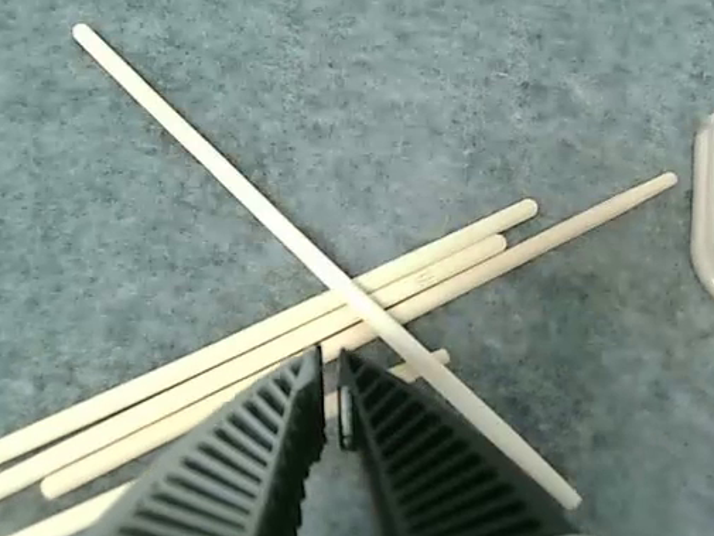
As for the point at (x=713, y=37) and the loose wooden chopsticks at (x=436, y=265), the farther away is the point at (x=713, y=37).
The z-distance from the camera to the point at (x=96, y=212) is 0.18 m.
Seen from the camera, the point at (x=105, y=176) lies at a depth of 0.19 m.
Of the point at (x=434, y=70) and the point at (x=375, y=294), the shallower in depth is the point at (x=375, y=294).
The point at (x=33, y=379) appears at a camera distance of 0.16 m.
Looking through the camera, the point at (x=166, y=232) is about 0.18 m away.
